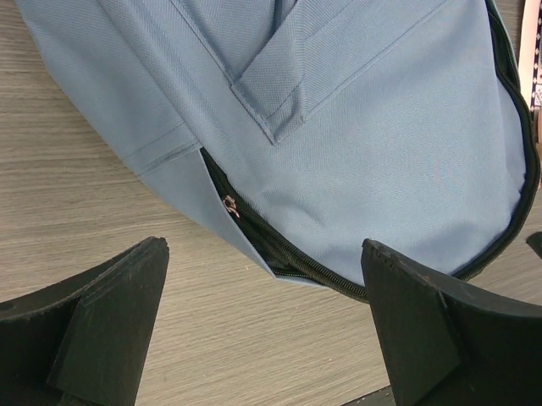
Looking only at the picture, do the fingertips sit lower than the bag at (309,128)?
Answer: Yes.
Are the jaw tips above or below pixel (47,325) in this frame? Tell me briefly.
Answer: In the frame, the jaw tips are above pixel (47,325).
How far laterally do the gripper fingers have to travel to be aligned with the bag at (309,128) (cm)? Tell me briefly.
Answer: Probably 2.7 cm to the right.
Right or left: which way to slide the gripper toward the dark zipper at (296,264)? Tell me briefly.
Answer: Right, that's it.
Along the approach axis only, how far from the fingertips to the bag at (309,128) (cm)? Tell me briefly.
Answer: Estimated 8.1 cm.
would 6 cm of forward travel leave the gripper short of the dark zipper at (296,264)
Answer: No.
